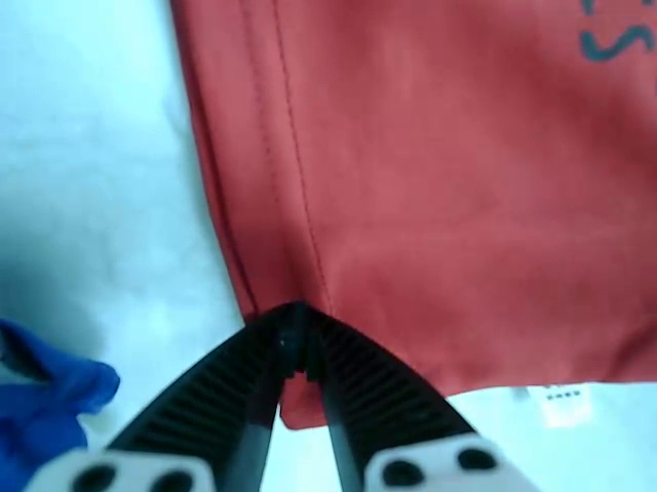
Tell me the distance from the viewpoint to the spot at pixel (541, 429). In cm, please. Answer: 14.5
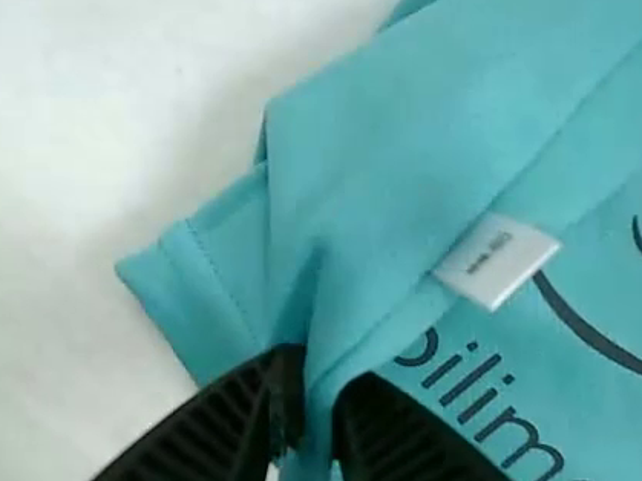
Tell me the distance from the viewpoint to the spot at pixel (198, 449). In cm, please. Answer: 10.1
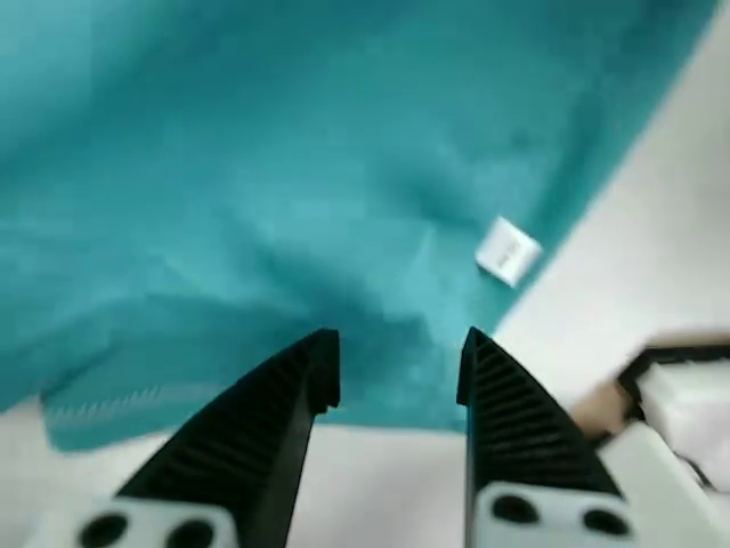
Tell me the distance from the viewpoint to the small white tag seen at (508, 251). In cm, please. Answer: 16.2
